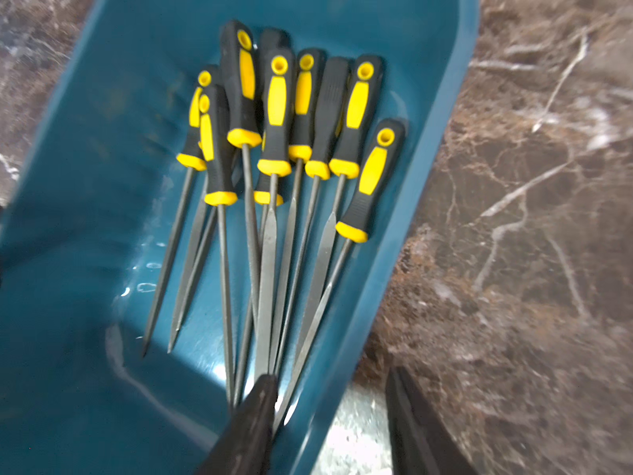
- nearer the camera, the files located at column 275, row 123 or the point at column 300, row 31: the files located at column 275, row 123
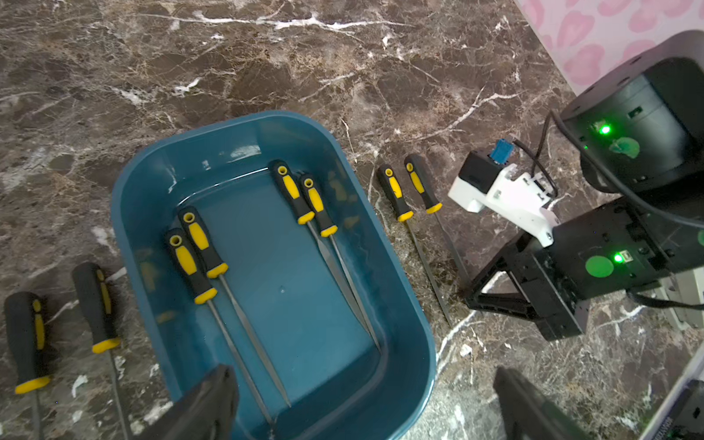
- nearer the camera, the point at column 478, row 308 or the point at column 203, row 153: the point at column 203, row 153
